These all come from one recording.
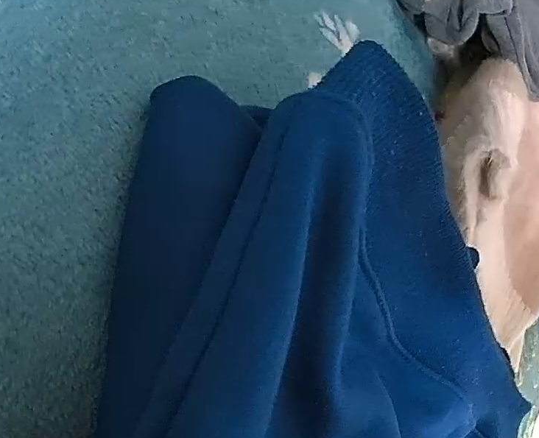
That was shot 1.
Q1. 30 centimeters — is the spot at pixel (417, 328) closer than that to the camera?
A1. Yes

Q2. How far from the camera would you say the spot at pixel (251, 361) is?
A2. Around 9.5 centimeters

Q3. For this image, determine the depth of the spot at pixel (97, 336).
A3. Around 12.0 centimeters

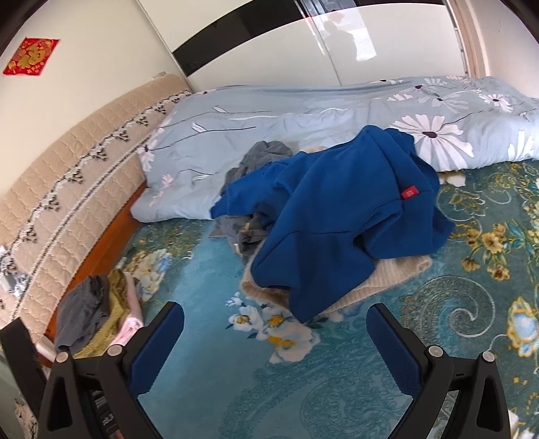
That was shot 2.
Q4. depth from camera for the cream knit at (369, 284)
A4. Around 27.4 centimeters

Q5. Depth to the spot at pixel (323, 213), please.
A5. Around 29.3 centimeters

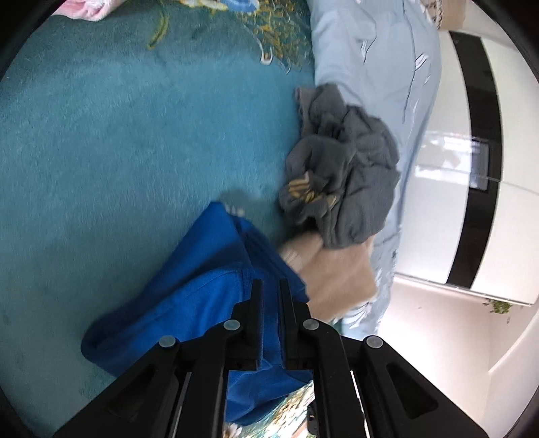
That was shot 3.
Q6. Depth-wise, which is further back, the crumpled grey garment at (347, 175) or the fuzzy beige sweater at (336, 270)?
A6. The fuzzy beige sweater

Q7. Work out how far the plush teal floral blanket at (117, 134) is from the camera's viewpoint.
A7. Around 13.3 centimeters

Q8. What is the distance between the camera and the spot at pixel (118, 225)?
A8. Around 15.2 centimeters

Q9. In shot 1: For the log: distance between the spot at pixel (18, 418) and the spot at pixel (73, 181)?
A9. Around 6.8 centimeters

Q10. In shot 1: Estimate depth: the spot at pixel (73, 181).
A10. Around 11.9 centimeters

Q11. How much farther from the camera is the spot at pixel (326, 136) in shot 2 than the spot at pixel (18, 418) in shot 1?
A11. 46.5 centimeters

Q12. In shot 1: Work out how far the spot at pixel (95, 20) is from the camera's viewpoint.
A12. Around 12.6 centimeters

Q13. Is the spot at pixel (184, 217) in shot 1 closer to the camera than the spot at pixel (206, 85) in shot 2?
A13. Yes

